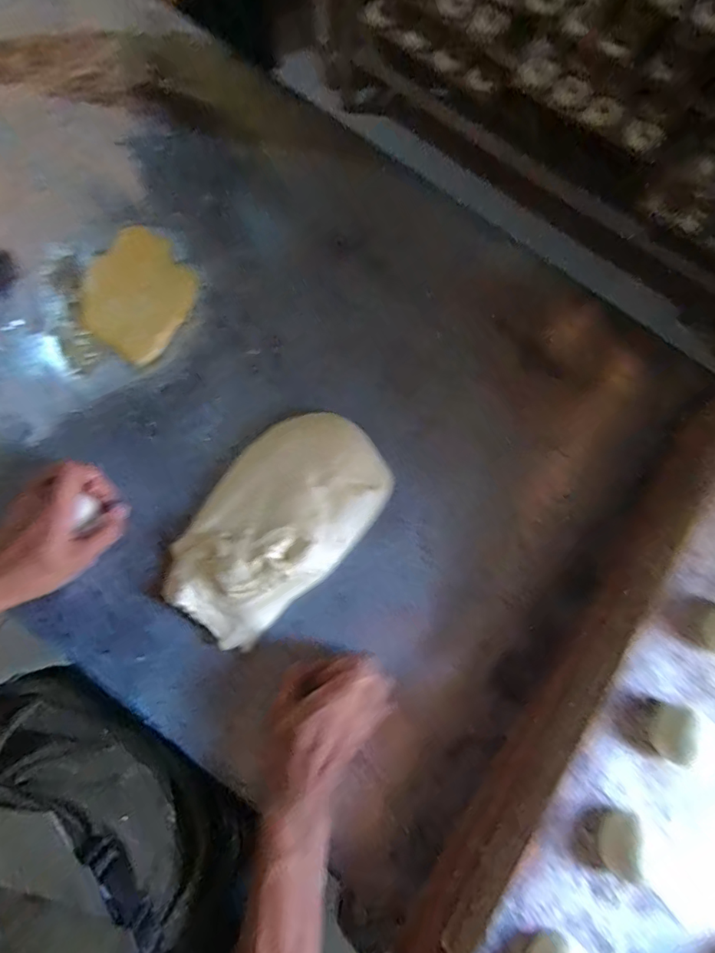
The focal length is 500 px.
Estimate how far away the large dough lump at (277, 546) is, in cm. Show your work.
Opposite edges: (358, 428), (192, 621)
True size ≈ 23.6 cm
Size in pixels = √((358 − 192)² + (621 − 428)²) = 255 px
Distance from the camera = focal length × true size ÷ size in pixels = 500 × 23.6 ÷ 255 = 46.3 cm
